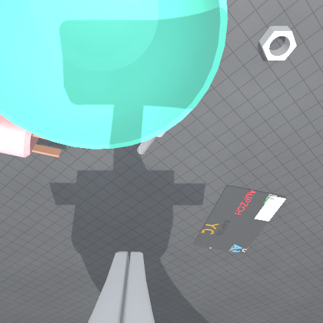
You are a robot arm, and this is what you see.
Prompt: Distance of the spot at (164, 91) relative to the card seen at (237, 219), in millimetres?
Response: 155 millimetres

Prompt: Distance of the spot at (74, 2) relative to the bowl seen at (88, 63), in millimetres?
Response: 33 millimetres

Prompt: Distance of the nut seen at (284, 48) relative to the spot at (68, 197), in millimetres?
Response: 194 millimetres

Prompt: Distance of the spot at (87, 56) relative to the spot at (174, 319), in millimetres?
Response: 366 millimetres

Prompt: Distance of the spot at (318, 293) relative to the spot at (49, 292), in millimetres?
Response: 318 millimetres

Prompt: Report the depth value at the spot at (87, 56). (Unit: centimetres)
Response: 17.9 centimetres

